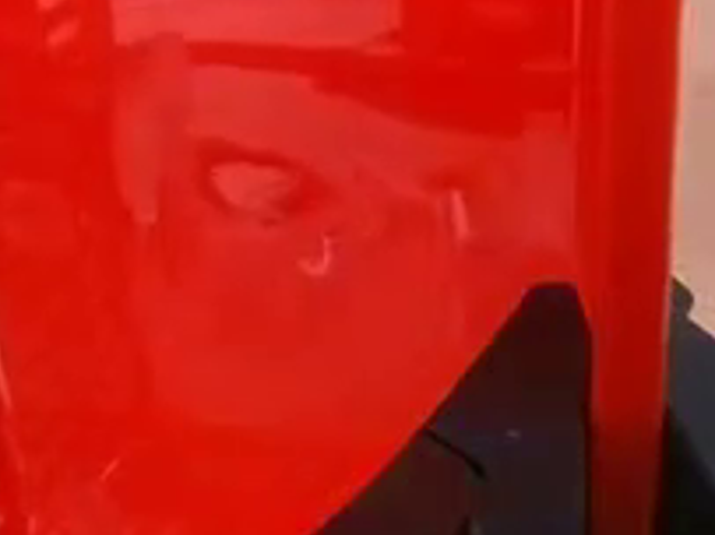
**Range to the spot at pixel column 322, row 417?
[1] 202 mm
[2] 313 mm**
1

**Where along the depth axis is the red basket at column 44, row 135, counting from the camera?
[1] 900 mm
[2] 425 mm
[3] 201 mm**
3

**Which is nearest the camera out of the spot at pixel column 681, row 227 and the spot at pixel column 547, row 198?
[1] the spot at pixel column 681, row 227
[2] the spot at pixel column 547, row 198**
2

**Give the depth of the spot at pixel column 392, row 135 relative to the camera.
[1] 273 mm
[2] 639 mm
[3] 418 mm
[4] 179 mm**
4

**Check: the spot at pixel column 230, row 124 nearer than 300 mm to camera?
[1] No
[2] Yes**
2

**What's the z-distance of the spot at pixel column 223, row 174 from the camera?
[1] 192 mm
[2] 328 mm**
1

